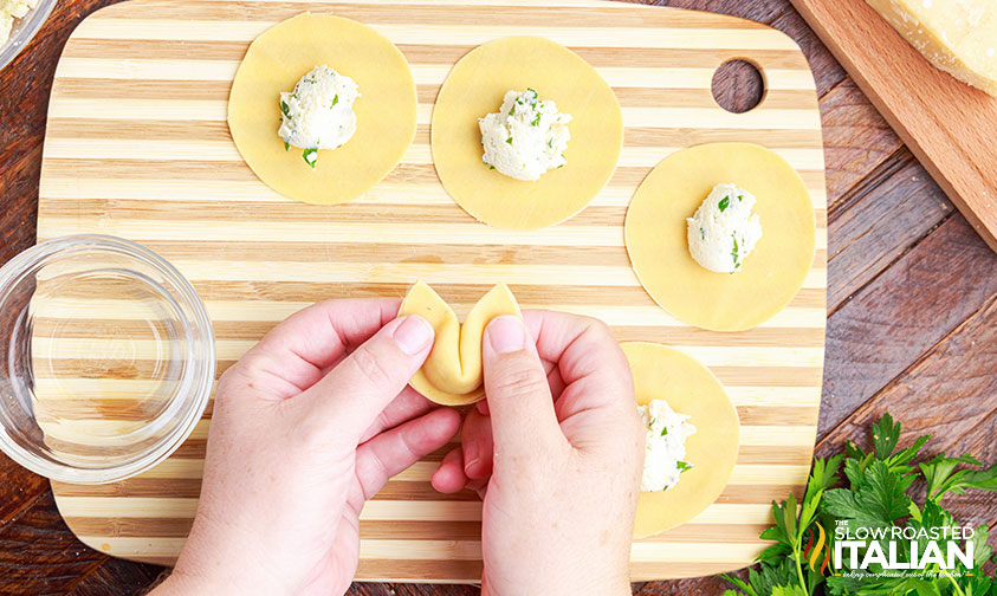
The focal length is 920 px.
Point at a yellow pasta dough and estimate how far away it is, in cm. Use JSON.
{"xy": [699, 446], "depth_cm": 37.4}
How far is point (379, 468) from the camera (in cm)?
35.5
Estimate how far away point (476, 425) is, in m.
0.36
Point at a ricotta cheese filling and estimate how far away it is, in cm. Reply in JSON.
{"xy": [318, 112], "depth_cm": 35.8}
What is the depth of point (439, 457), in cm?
37.3
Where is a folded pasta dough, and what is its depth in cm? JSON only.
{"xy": [454, 343], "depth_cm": 32.5}
